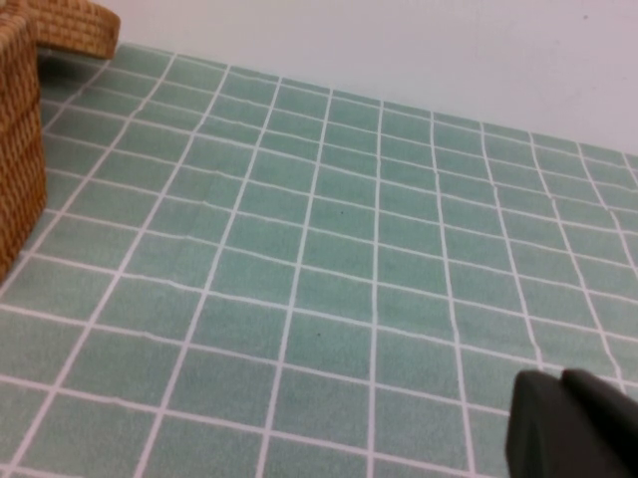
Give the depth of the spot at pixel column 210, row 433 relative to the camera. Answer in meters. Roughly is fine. 0.28 m
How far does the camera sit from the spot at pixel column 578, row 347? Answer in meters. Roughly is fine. 0.38 m
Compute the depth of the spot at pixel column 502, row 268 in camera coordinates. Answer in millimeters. 424 mm
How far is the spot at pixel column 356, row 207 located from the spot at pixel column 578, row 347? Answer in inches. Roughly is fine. 7 in
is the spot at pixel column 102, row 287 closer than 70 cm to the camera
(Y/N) Y
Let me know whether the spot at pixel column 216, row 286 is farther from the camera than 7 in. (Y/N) Y
